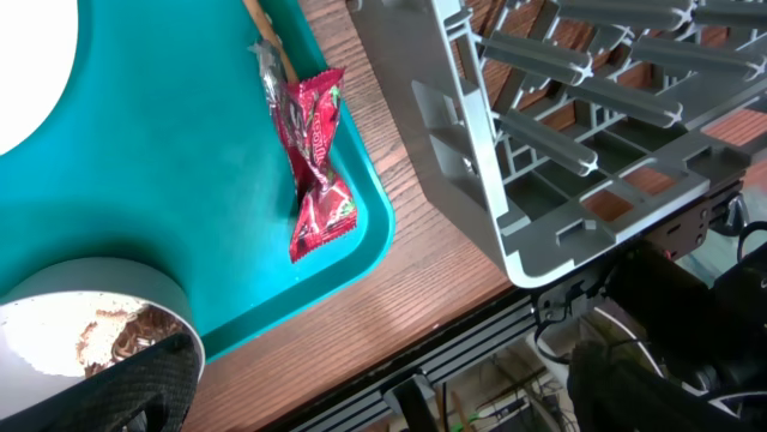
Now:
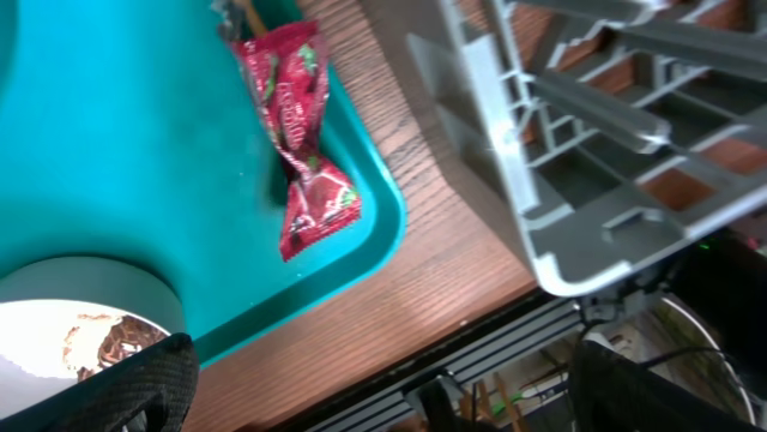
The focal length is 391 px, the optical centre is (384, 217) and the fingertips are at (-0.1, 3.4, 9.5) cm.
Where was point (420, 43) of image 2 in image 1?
[420, 88]
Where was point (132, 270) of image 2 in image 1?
[144, 269]
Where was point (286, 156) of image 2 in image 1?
[314, 171]
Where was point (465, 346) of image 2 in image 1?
[437, 347]
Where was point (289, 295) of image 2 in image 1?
[287, 297]
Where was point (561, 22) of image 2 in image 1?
[521, 74]
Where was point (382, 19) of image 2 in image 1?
[384, 65]
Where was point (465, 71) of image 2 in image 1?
[461, 111]
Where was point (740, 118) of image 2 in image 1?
[651, 153]
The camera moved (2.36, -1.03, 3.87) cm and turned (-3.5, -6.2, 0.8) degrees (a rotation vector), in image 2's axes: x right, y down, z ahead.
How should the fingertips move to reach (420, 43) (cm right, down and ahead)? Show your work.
In image 1: (420, 88)
Lens distortion: small
With the camera's turn undone = (420, 88) rotated by (3.5, 6.2, -0.8) degrees = (463, 58)
Disparity in x = 463 - 420 = 43 px
Pixels from centre = 463 - 384 = 79 px
Depth = (focal length * move right - pixels from centre * move ahead) / disparity = (391 * 2.36 - 79 * 3.87) / 43 = (922.76 - 305.73) / 43 = 617.03 / 43 = 14.3 cm
Right of the camera = (x - centre x) * depth / focal length = (420 - 384) * 14.3 / 391 = 1.3 cm
Down from the camera = (y - centre y) * depth / focal length = (43 - 217) * 14.3 / 391 = -6.4 cm
Offset = (right, down, depth) - fingertips = (1.3, -6.4, 14.3) - (-0.1, 3.4, 9.5) = (1.4, -9.8, 4.8) cm
Would the fingertips close on that exact spot? no
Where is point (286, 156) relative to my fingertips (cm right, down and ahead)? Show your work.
In image 1: (314, 171)
Lens distortion: small
With the camera's turn undone = (314, 171) rotated by (3.5, 6.2, -0.8) degrees = (356, 148)
Disparity in x = 356 - 286 = 70 px
Pixels from centre = 356 - 384 = -28 px
Depth = (focal length * move right - pixels from centre * move ahead) / disparity = (391 * 2.36 - (-28) * 3.87) / 70 = (922.76 - (-108.36)) / 70 = 1031.12 / 70 = 14.7 cm
Right of the camera = (x - centre x) * depth / focal length = (286 - 384) * 14.7 / 391 = -3.7 cm
Down from the camera = (y - centre y) * depth / focal length = (156 - 217) * 14.7 / 391 = -2.3 cm
Offset = (right, down, depth) - fingertips = (-3.7, -2.3, 14.7) - (-0.1, 3.4, 9.5) = (-3.6, -5.7, 5.2) cm
Would the fingertips close on that exact spot? no
